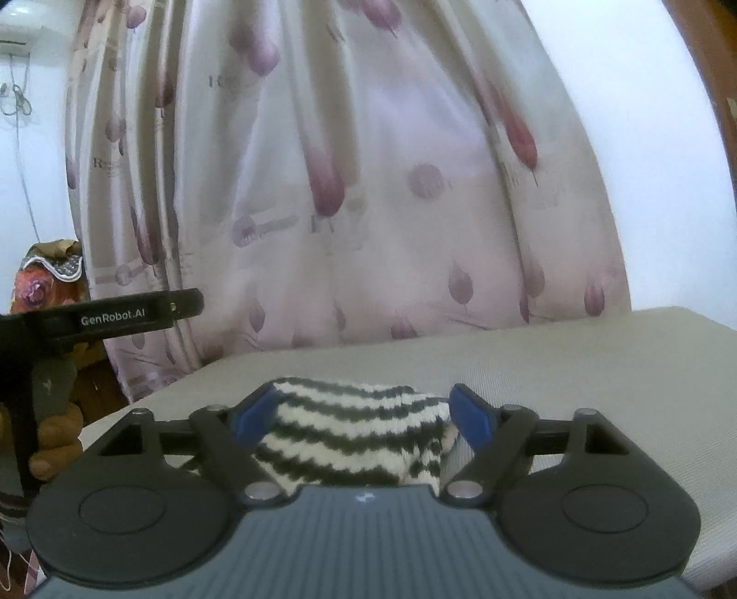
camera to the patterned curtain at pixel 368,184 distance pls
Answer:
The patterned curtain at pixel 368,184 lies at roughly 0.684 meters from the camera.
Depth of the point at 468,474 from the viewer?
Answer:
The point at 468,474 lies at roughly 0.060 meters from the camera.
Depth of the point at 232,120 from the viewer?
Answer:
Along the camera's viewing axis, the point at 232,120 is 0.755 meters out.
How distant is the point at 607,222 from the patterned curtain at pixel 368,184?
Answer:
The estimated distance from the point at 607,222 to the patterned curtain at pixel 368,184 is 0.516 meters.
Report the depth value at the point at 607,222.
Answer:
The range from the camera to the point at 607,222 is 0.577 meters.
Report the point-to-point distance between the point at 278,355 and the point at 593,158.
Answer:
The distance from the point at 278,355 to the point at 593,158 is 0.855 meters.
